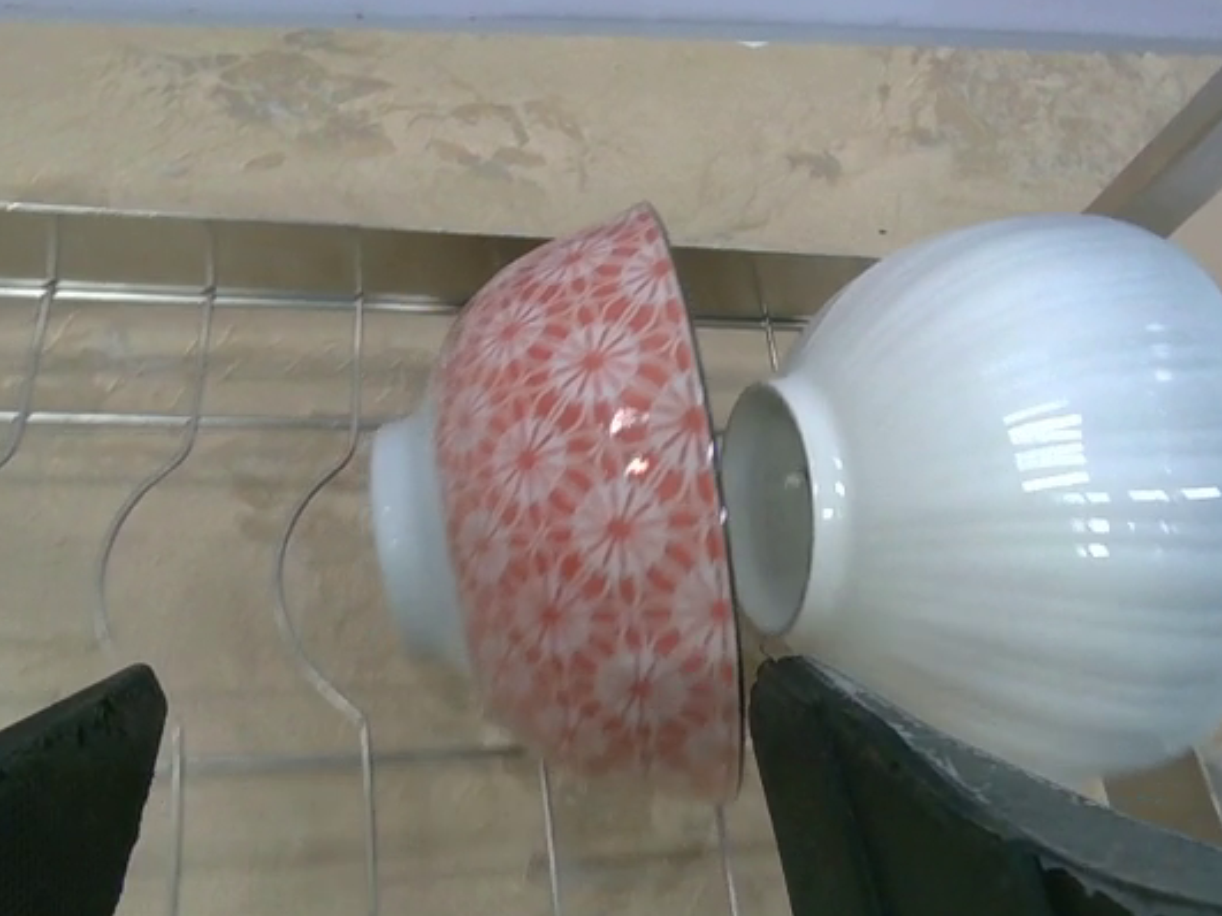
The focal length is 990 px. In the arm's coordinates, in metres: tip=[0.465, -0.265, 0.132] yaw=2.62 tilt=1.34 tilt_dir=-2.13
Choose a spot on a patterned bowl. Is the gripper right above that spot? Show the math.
Patterned bowl: pixel (541, 477)
Spot straight below the gripper: (415, 837)
Offset right in the picture ≈ 0.007 m
Offset up in the picture ≈ 0.027 m
Picture right, in the arm's axes = (cos(yaw), sin(yaw)) = (cos(2.62), sin(2.62)) = (-0.867, 0.498)
Picture up, in the arm's axes = (-sin(yaw), cos(yaw)) = (-0.498, -0.867)
Move = offset right × picture right + offset up × picture up = 0.007 × (-0.867, 0.498) + 0.027 × (-0.498, -0.867) = (-0.020, -0.020) m
Goal = tip + move = (0.465, -0.265) + (-0.020, -0.020) = (0.445, -0.285) m
Length of the move = √((-0.020)² + (-0.020)²) = 0.028 m
Lined up (within 0.02 m)? 0.028 ≥ 0.02, so no
